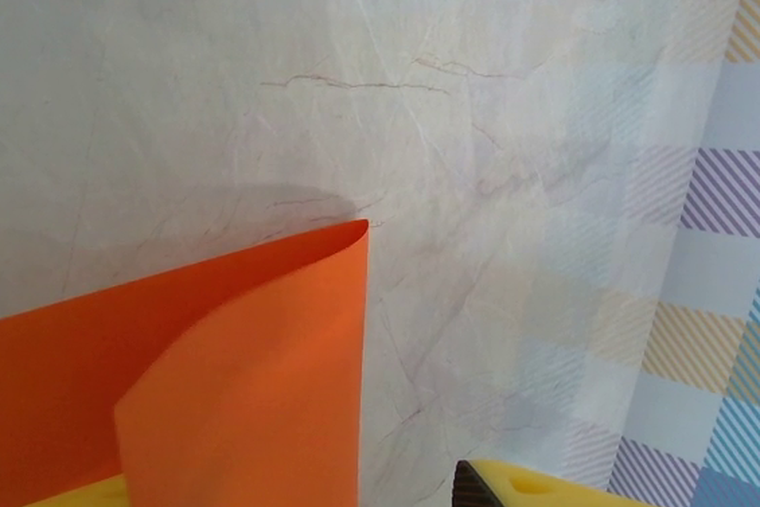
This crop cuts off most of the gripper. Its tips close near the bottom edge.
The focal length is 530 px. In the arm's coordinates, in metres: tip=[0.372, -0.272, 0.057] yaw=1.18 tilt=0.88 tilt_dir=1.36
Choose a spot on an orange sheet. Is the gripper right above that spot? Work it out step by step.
Orange sheet: at (65, 412)
Where the gripper would land: (199, 416)
Gap right in the picture: about -0.027 m
Gap up in the picture: about 0.014 m
Picture right, in the arm's axes = (cos(yaw), sin(yaw)) = (cos(1.18), sin(1.18)) = (0.381, 0.925)
Picture up, in the arm's axes = (-sin(yaw), cos(yaw)) = (-0.925, 0.381)
Move = gap right * picture right + gap up * picture up = -0.027 * (0.381, 0.925) + 0.014 * (-0.925, 0.381) = (-0.023, -0.020) m
New position = tip + move = (0.372, -0.272) + (-0.023, -0.020) = (0.349, -0.292) m
Distance to move = sqrt((-0.023)^2 + (-0.020)^2) = 0.030 m
Lined up (within 0.02 m)? 0.030 >= 0.02, so no
